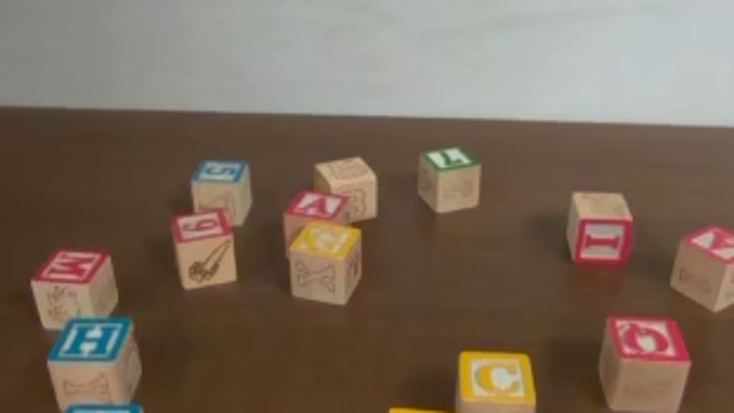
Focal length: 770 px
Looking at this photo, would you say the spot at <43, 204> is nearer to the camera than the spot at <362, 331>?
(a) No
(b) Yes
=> a
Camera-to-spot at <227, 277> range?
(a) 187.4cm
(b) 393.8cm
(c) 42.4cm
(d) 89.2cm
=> c
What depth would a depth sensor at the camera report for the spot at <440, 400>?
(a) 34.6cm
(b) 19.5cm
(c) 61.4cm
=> a
